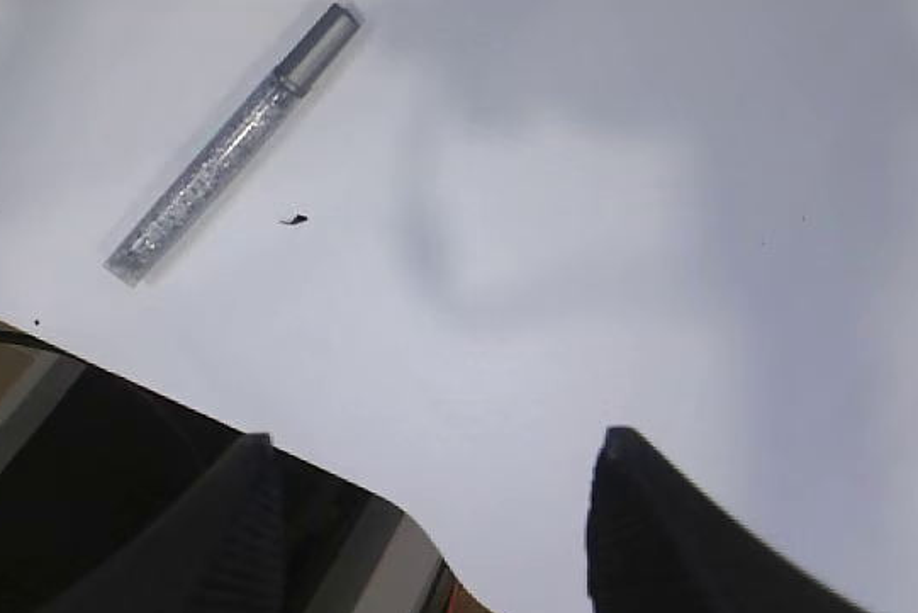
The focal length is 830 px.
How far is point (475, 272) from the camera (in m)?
0.31
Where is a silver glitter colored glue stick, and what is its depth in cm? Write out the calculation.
Position in the image: (257, 119)
Endpoints: (119, 277), (351, 10)
Apparent size = √((351 - 119)² + (277 - 10)²) = 354 px
Physical size ≈ 13.0 cm
Distance from the camera = focal length · physical size / apparent size = 830 · 13.0 / 354 = 30.5 cm
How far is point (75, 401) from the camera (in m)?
0.69
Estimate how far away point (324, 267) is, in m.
0.31
